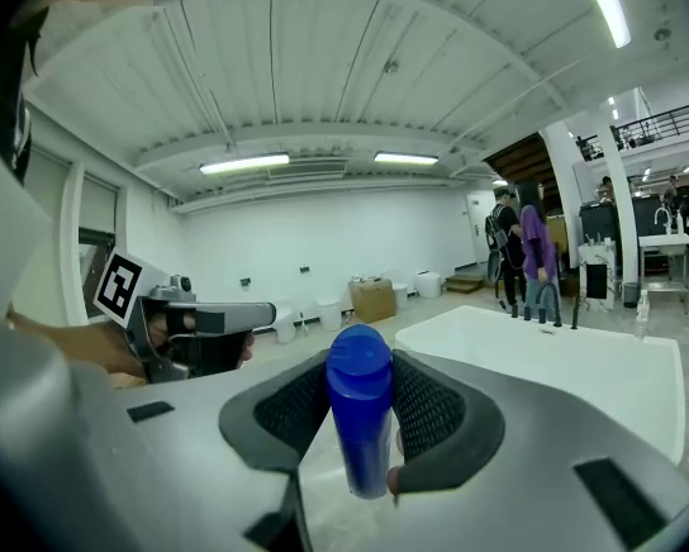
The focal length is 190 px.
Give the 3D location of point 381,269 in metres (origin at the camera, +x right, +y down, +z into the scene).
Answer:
(0.764, -0.139, 3.863)

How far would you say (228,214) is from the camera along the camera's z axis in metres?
3.228

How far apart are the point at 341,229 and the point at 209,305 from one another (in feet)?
11.891

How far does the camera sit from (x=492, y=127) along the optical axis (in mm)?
2018

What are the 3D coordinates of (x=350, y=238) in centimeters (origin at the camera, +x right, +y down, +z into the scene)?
(10.6, -73.6, 370.8)

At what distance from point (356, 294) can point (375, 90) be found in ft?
9.720

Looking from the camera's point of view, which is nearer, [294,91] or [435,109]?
[294,91]

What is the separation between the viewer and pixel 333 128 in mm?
1954

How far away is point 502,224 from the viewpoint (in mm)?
1811

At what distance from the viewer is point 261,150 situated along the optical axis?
2.309 meters

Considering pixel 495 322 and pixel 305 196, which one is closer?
pixel 495 322

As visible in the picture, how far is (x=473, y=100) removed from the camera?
1.511 meters

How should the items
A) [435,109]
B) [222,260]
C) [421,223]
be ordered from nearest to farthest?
[435,109] → [222,260] → [421,223]

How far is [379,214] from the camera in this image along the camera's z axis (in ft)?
12.477

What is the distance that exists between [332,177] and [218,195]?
1.947 metres

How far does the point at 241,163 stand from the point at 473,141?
371.2 centimetres

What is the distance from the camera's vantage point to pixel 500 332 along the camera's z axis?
974 millimetres

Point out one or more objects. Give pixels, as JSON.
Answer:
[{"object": "round blue plastic bottle", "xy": [360, 427]}]
